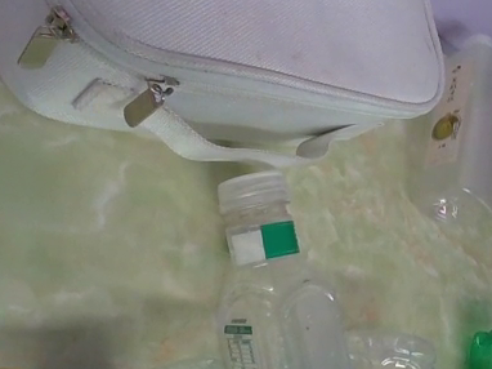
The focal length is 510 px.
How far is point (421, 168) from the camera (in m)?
0.46
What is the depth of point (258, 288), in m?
0.27
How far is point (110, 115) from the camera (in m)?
0.25
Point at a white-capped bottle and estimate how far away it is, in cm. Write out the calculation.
Position in the image: (280, 319)
Opposite edges: (221, 340), (339, 314)
Span in pixels = √((339 - 221)² + (340 - 314)²) = 121 px
Actual span ≈ 6.8 cm
Distance from the camera = focal length × actual span / span in pixels = 510 × 6.8 / 121 = 28.7 cm
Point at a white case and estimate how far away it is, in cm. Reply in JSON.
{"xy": [260, 19], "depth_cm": 23.9}
